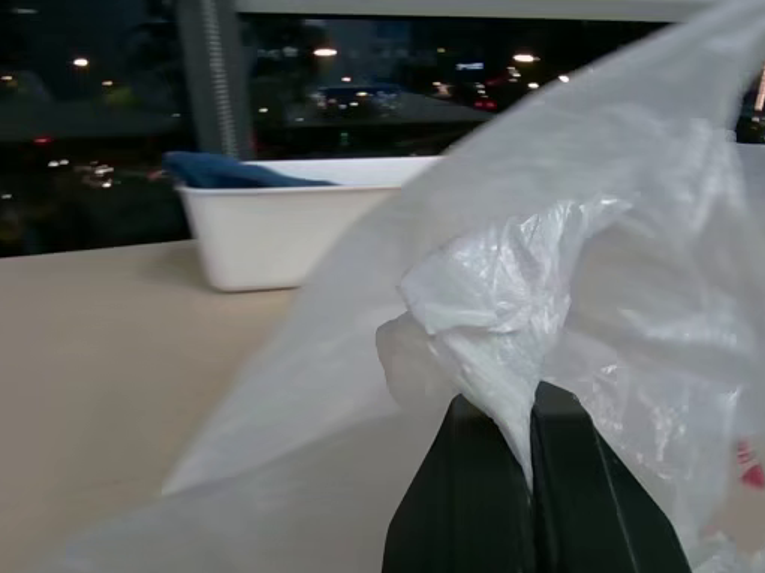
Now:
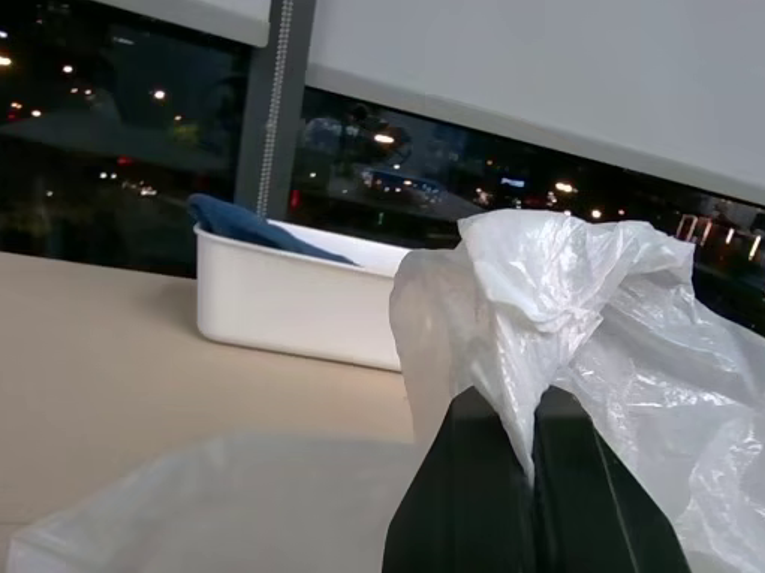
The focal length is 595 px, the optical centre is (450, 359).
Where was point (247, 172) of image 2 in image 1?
[200, 122]
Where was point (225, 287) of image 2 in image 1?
[222, 239]
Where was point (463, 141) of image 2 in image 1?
[408, 33]
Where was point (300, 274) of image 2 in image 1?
[291, 206]
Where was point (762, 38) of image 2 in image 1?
out of view
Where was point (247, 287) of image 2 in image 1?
[244, 233]
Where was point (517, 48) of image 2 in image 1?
out of view
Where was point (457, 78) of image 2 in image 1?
out of view
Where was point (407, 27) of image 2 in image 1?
out of view
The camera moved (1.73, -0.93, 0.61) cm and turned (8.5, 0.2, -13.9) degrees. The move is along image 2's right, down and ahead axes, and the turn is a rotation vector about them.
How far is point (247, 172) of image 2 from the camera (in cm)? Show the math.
In image 1: (200, 122)
Lens distortion: small
With the camera's turn undone = (200, 122) rotated by (-8.5, -0.2, 13.9) degrees = (261, 169)
Shift in x = 261 - 247 = 14 px
Pixels from centre = 261 - 450 = -189 px
Depth = (focal length * move right - pixels from centre * move ahead) / shift = (595 * 1.73 - (-189) * 0.61) / 14 = (1029.35 - (-115.29)) / 14 = 1144.64 / 14 = 81.8 cm
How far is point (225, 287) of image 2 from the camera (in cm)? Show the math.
In image 1: (222, 239)
Lens distortion: small
With the camera's turn undone = (222, 239) rotated by (-8.5, -0.2, 13.9) degrees = (250, 278)
Shift in x = 250 - 225 = 25 px
Pixels from centre = 250 - 450 = -200 px
Depth = (focal length * move right - pixels from centre * move ahead) / shift = (595 * 1.73 - (-200) * 0.61) / 25 = (1029.35 - (-122)) / 25 = 1151.35 / 25 = 46.1 cm
